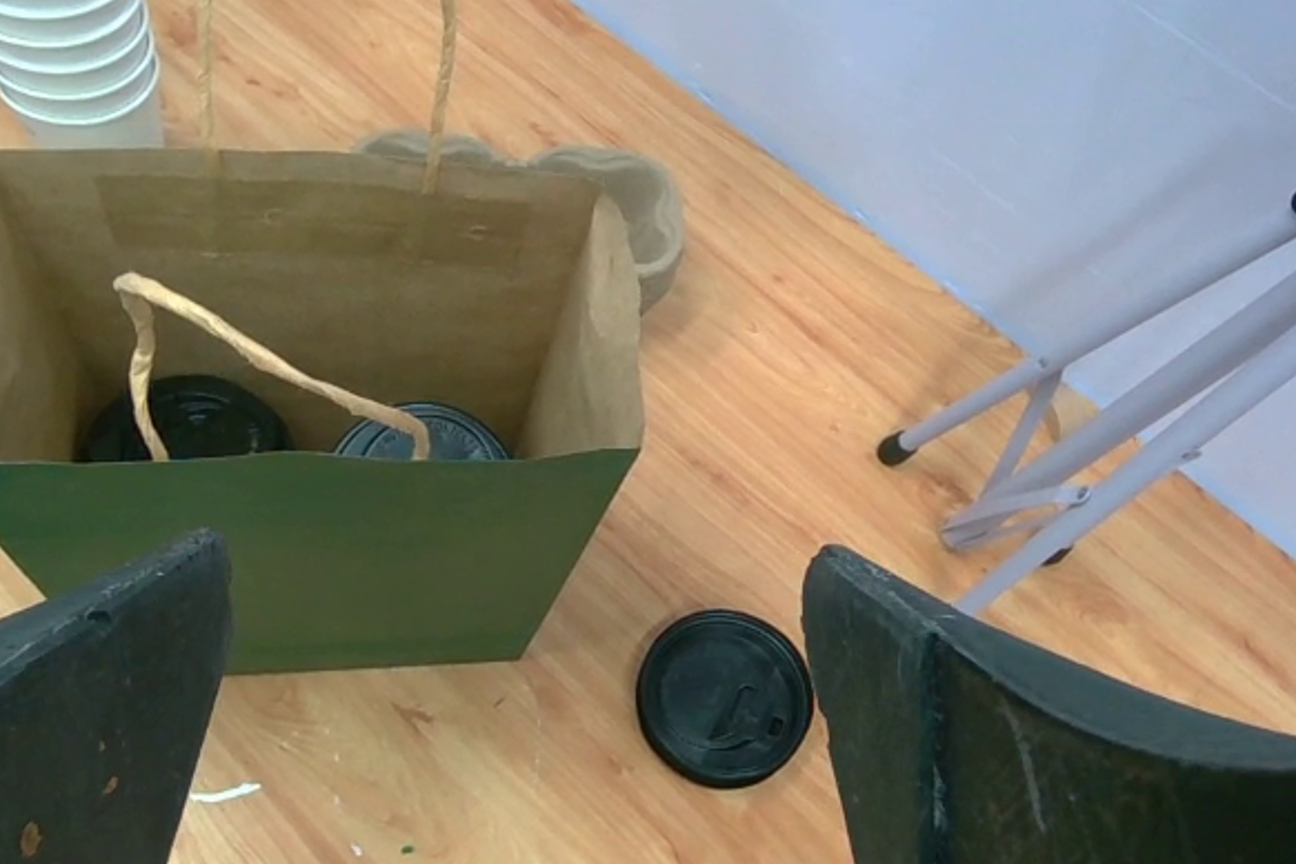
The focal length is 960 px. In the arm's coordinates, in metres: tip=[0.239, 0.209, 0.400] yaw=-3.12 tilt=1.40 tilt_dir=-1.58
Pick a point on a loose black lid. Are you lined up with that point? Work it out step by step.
Loose black lid: at (723, 694)
Where the gripper would land if it went straight down: (407, 851)
Gap right in the picture: about 0.163 m
Gap up in the picture: about 0.081 m
Picture right, in the arm's axes = (cos(yaw), sin(yaw)) = (cos(-3.12), sin(-3.12)) = (-1.000, -0.022)
Picture up, in the arm's axes = (-sin(yaw), cos(yaw)) = (0.022, -1.000)
Move = gap right * picture right + gap up * picture up = 0.163 * (-1.000, -0.022) + 0.081 * (0.022, -1.000) = (-0.161, -0.085) m
Goal = tip + move = (0.239, 0.209) + (-0.161, -0.085) = (0.078, 0.124) m
Length of the move = sqrt((-0.161)^2 + (-0.085)^2) = 0.182 m
Lined up (within 0.02 m)? 0.182 >= 0.02, so no
